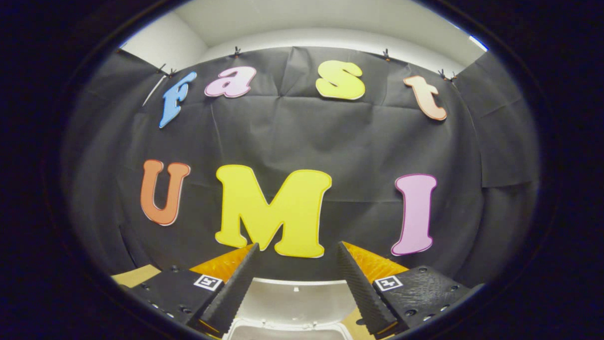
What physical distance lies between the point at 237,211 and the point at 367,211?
0.370 metres

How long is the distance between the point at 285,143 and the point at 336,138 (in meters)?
0.151

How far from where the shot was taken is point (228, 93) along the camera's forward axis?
1.719ft

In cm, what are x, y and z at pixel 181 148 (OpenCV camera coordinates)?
(-44.9, -9.4, 47.1)

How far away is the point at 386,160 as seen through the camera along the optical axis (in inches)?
17.22

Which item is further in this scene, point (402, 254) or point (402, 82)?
point (402, 82)

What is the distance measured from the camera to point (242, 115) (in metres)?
0.497

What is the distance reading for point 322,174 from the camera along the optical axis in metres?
0.439

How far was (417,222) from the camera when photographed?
368 mm

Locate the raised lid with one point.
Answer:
(294, 298)

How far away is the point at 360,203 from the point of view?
41.7 centimetres

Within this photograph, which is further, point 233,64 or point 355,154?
point 233,64

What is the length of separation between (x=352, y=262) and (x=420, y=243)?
45.4 cm

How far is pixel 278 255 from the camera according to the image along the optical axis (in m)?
0.404

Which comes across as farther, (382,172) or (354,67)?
(354,67)

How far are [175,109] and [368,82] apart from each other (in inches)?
32.60

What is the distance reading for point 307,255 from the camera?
15.68 inches

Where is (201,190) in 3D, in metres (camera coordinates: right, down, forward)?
(-0.325, 0.073, 0.444)
